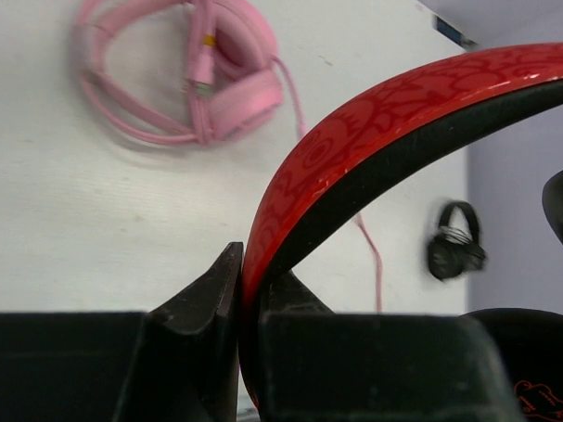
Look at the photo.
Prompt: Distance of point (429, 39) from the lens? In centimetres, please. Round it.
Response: 73 cm

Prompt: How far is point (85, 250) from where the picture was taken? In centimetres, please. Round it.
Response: 36 cm

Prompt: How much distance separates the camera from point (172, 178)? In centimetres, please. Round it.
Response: 42 cm

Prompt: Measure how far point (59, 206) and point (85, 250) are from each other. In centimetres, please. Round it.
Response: 5 cm

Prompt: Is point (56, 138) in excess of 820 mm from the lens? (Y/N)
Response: N

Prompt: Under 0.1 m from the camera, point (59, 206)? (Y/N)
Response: N

